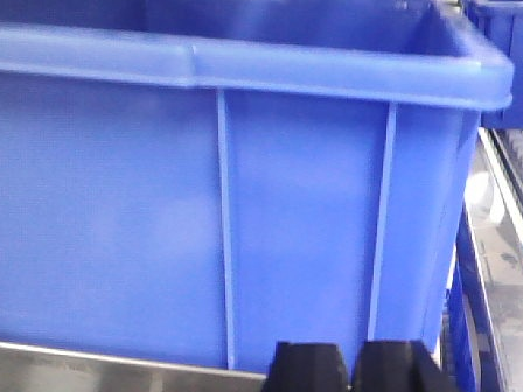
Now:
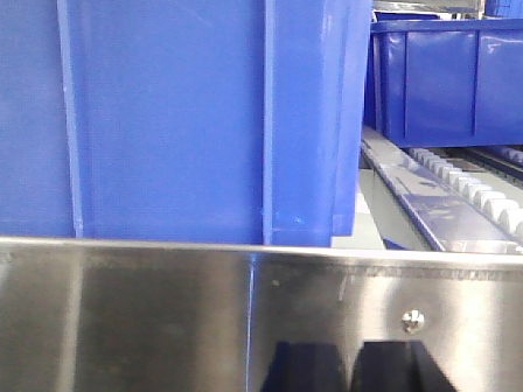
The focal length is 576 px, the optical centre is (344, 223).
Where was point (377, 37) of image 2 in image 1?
[483, 20]
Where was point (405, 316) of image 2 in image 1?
out of view
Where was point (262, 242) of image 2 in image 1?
hidden
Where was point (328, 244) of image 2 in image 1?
hidden
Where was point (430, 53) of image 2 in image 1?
out of view
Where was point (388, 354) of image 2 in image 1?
on the gripper
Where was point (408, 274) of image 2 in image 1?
out of view
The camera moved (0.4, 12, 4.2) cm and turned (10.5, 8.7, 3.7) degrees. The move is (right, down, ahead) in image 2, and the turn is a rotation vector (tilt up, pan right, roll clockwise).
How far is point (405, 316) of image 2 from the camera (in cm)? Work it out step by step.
Same point in image 1: out of view, so can't triangulate
Depth by eye ≈ 22.4 cm
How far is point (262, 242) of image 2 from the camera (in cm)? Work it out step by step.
Same point in image 1: hidden, so can't triangulate
Depth by eye ≈ 24.1 cm
